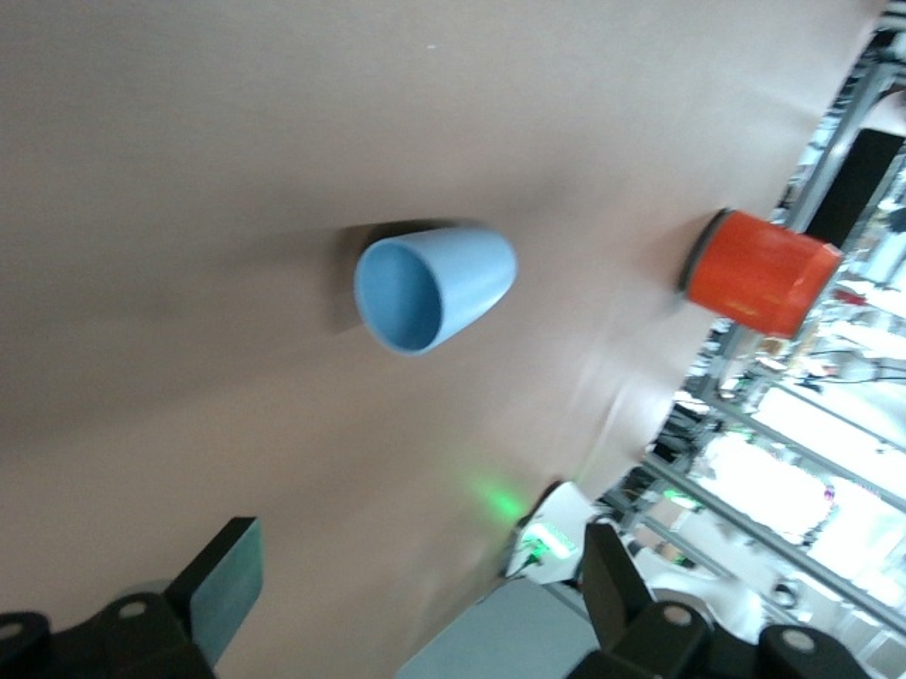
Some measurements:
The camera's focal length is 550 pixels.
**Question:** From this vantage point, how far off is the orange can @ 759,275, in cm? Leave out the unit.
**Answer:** 88.2

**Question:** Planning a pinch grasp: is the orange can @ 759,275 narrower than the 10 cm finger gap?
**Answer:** No.

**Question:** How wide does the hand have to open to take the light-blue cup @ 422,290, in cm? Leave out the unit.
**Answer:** 7.1

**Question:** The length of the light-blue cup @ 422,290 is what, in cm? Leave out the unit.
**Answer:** 11.9

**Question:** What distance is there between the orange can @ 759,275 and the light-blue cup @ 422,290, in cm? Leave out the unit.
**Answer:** 71.1

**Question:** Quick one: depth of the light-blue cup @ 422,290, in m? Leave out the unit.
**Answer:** 0.396

